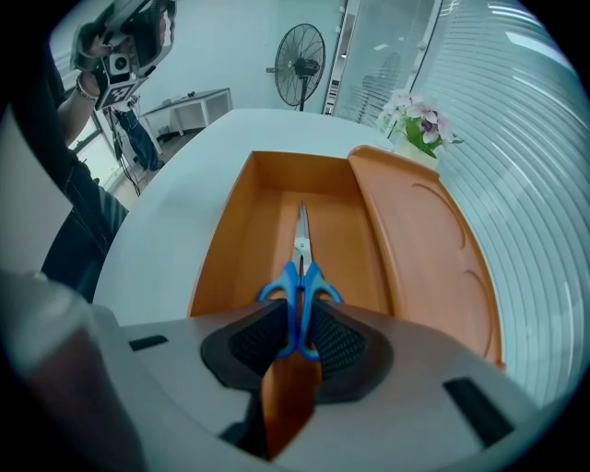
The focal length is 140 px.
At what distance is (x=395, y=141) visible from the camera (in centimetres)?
40.6

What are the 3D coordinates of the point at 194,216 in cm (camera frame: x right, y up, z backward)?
(-12.9, 2.1, -14.7)

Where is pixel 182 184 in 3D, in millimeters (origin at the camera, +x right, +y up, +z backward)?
(-183, 76, -173)

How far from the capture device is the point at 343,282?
0.128 metres

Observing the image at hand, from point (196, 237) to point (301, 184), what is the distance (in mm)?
139

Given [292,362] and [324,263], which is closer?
[292,362]

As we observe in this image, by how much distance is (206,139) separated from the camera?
10.06 inches

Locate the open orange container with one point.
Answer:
[232,244]

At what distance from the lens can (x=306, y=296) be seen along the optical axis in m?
0.106

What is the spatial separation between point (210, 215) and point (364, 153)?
19.1 cm

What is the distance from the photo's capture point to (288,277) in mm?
114

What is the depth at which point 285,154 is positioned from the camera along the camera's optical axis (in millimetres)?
137

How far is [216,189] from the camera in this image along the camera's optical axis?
0.173 metres

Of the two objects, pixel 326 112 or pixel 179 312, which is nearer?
pixel 179 312

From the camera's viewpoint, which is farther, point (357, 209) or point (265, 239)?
point (357, 209)

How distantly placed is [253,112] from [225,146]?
287 mm

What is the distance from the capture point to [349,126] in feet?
1.342

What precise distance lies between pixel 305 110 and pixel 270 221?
2.423 meters
